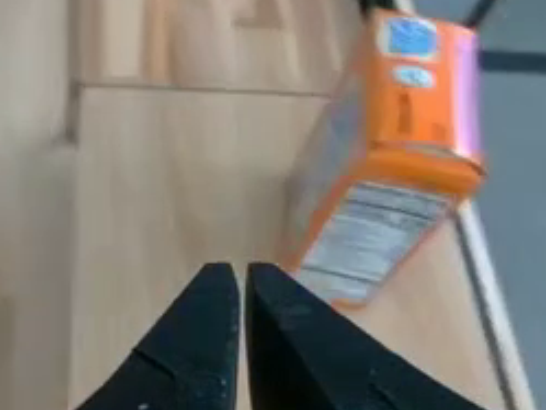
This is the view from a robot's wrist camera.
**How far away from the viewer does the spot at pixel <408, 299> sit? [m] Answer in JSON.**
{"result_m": 0.358}

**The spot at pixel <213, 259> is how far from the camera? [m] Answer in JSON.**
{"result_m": 0.345}

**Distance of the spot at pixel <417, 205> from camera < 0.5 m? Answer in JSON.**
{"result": true}

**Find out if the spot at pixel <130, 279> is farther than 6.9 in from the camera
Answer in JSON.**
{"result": true}

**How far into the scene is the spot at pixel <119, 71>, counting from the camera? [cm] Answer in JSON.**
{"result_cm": 44.5}

